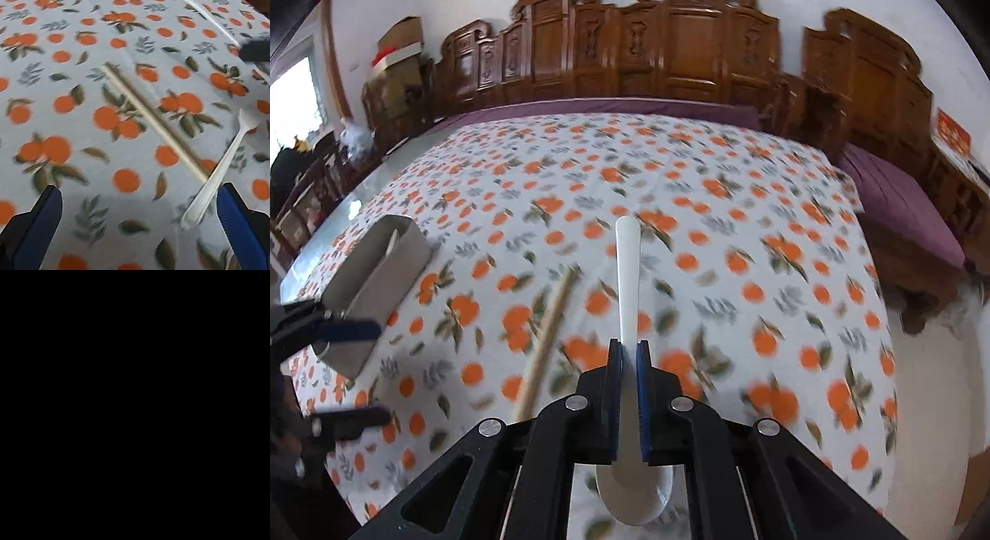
| the orange-patterned tablecloth at (56, 36) or the white plastic fork at (219, 168) in front | white plastic fork |
| the point at (251, 261) distance to camera (cm) | 7.9 |
| the point at (221, 96) z-depth (cm) | 26.8 |
| sensor-to-point at (106, 224) distance (cm) | 18.3 |
| the point at (113, 17) range from camera (cm) | 33.0 |
